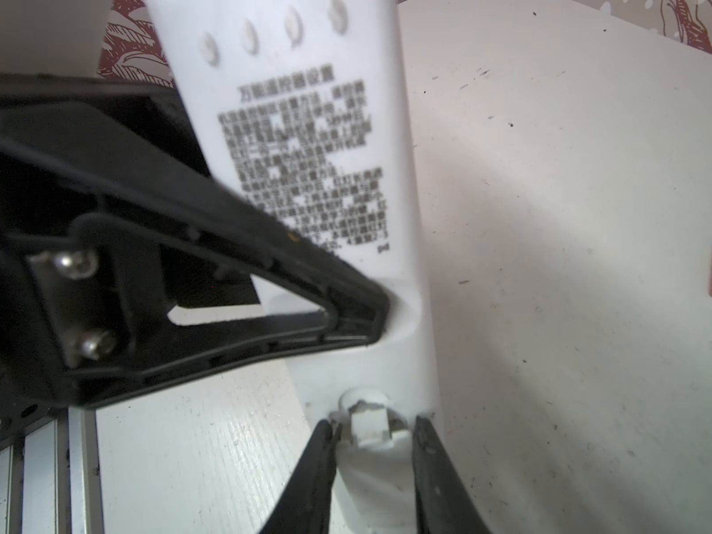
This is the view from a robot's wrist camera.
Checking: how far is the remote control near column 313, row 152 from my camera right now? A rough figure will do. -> 6cm
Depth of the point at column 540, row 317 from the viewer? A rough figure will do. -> 21cm
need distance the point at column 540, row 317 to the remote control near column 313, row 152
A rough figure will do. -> 22cm
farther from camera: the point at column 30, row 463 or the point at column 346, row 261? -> The point at column 30, row 463
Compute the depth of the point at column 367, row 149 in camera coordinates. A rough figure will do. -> 6cm
